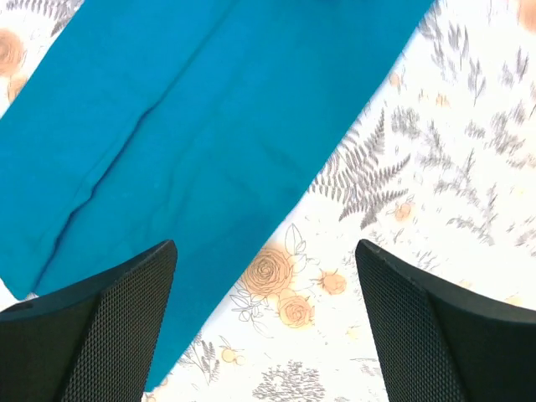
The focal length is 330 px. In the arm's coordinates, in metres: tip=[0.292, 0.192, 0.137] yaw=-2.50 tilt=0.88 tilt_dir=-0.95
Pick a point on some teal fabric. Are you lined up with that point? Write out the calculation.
Teal fabric: pixel (179, 121)
Spot straight below the gripper: (263, 228)
Gap right in the image ≈ -0.068 m
Gap up in the image ≈ 0.087 m
Image right, in the arm's axes = (cos(yaw), sin(yaw)) = (cos(-2.50), sin(-2.50)) = (-0.801, -0.598)
Image up, in the arm's axes = (-sin(yaw), cos(yaw)) = (0.598, -0.801)
Move = gap right × image right + gap up × image up = -0.068 × (-0.801, -0.598) + 0.087 × (0.598, -0.801) = (0.106, -0.029) m
Target = tip + move = (0.292, 0.192) + (0.106, -0.029) = (0.398, 0.163) m
Length of the move = √(0.106² + (-0.029)²) = 0.110 m
Lined up (within 0.02 m)? 0.110 ≥ 0.02, so no
